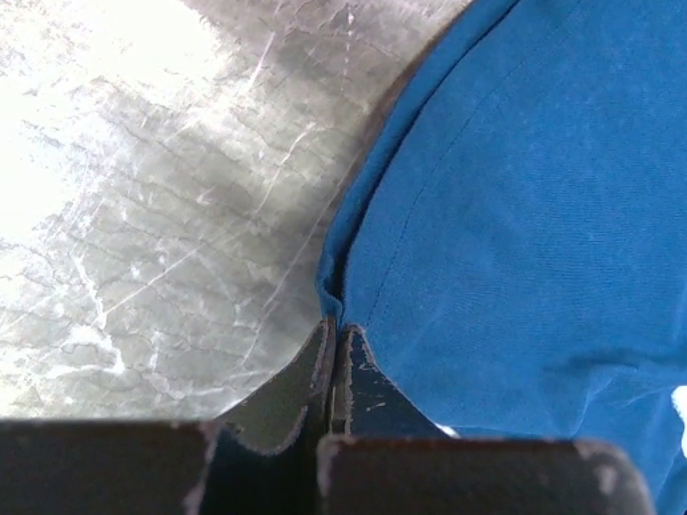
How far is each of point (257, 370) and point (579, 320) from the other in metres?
0.17

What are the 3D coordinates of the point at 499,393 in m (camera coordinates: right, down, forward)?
(0.077, 0.067, 0.251)

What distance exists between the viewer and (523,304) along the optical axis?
0.806 feet

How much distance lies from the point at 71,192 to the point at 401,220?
0.12 m

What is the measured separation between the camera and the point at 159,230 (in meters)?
0.18

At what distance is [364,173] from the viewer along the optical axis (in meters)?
0.19

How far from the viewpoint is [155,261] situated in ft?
0.60

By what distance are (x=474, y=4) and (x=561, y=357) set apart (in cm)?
17.4

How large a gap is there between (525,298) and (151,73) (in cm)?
18.4

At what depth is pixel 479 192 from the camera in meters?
0.22

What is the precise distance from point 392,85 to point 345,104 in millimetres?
20

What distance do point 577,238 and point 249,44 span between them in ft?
0.56

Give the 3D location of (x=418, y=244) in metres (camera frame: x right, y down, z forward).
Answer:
(0.031, -0.005, 0.214)

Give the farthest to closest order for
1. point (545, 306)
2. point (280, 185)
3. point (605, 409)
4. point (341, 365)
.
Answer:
point (605, 409), point (545, 306), point (280, 185), point (341, 365)

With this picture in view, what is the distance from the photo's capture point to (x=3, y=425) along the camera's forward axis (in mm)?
35

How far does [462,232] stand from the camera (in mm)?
220

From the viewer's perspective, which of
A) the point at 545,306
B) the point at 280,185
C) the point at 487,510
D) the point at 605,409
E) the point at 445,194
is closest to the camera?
the point at 487,510

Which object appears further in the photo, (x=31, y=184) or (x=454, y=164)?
(x=454, y=164)

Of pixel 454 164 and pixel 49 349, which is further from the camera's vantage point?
pixel 454 164

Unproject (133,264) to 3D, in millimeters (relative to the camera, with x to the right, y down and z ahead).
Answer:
(-72, 2, 181)

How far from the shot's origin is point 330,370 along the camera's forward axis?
10.7 centimetres

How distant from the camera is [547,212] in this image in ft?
0.77

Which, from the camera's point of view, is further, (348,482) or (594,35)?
(594,35)
